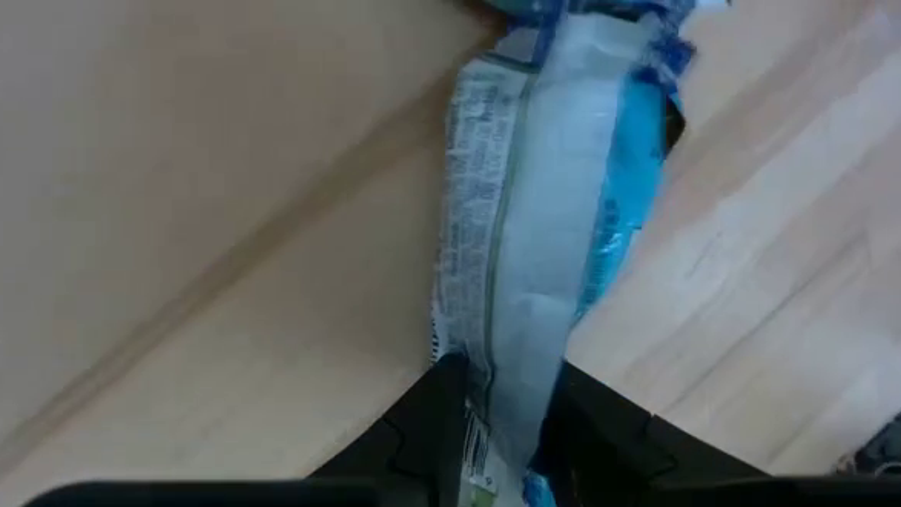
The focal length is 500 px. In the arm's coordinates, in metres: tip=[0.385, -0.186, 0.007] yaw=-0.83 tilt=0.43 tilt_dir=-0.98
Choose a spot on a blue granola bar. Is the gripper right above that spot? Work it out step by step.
Blue granola bar: pixel (530, 292)
Going straight down, the gripper lands at: (467, 339)
Offset right in the image ≈ -0.003 m
Offset up in the image ≈ 0.026 m
Image right, in the arm's axes = (cos(yaw), sin(yaw)) = (cos(-0.83), sin(-0.83)) = (0.675, -0.738)
Image up, in the arm's axes = (-sin(yaw), cos(yaw)) = (0.738, 0.675)
Move = offset right × image right + offset up × image up = -0.003 × (0.675, -0.738) + 0.026 × (0.738, 0.675) = (0.017, 0.020) m
Target = tip + move = (0.385, -0.186) + (0.017, 0.020) = (0.402, -0.166) m
Length of the move = √(0.017² + 0.020²) = 0.026 m
Lined up (within 0.02 m)? 0.026 ≥ 0.02, so no
